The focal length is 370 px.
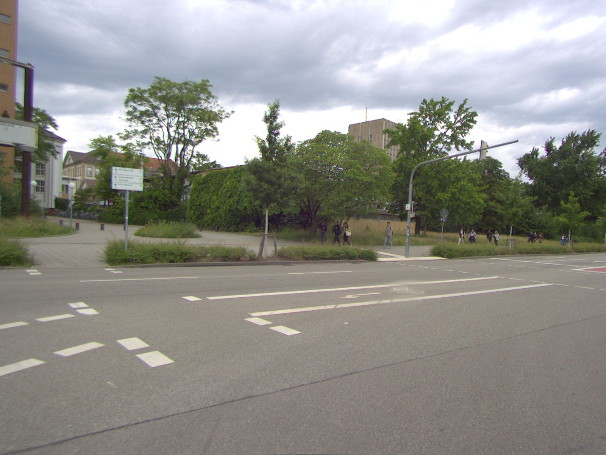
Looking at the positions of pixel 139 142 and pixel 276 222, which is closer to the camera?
pixel 276 222

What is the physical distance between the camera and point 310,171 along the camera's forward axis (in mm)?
26111

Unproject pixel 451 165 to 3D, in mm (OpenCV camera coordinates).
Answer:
(13989, -5606, 34994)

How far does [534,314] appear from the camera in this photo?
7.22m

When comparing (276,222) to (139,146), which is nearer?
(276,222)

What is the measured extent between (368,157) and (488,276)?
12.9m

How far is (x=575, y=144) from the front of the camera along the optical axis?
6273 centimetres

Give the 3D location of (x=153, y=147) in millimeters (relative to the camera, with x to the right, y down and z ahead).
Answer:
(-18227, -9330, 45801)

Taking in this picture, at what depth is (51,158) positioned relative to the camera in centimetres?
7913

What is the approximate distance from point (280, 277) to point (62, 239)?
1399 centimetres

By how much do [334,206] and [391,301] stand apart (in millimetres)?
19660

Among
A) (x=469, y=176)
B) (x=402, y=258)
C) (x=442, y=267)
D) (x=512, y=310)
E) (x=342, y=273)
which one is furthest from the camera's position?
(x=469, y=176)

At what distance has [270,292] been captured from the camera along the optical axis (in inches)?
347

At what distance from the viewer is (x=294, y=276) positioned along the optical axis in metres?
11.8

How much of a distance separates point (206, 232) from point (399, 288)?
23.5 meters

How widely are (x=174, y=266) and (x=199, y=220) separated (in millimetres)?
24950

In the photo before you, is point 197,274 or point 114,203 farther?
point 114,203

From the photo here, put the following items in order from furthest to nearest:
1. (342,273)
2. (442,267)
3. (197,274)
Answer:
1. (442,267)
2. (342,273)
3. (197,274)

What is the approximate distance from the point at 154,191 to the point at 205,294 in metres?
39.1

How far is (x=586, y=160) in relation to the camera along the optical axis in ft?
193

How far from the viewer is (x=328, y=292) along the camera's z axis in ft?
30.1

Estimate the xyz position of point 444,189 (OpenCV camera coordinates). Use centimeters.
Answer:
(1355, -345, 3537)

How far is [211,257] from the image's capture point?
15709mm
